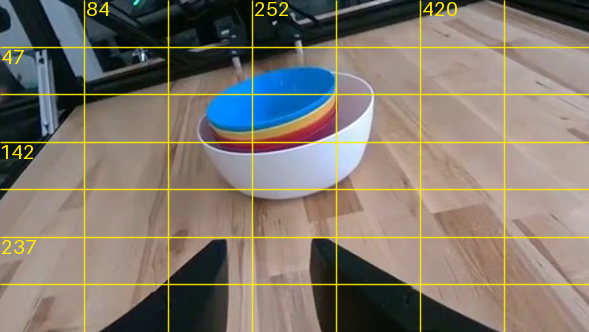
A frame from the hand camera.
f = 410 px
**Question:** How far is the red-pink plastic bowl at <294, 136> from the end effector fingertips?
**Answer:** 233 mm

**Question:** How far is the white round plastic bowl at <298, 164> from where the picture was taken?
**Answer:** 316 mm

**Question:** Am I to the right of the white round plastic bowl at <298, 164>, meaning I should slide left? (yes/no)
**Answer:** no

